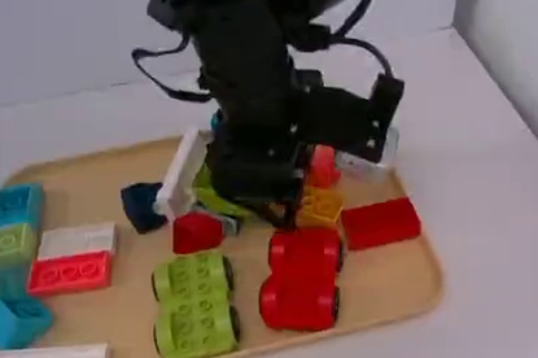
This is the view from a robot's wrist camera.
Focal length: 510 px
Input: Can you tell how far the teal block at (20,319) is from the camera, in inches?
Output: roughly 15.2 in
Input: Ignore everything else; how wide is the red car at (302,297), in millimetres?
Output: roughly 54 mm
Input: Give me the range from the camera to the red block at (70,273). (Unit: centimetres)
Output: roughly 43.3 cm
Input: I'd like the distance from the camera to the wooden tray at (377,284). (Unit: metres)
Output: roughly 0.433 m
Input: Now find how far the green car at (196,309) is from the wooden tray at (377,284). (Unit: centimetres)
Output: roughly 14.9 cm
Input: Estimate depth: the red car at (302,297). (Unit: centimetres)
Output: roughly 39.6 cm
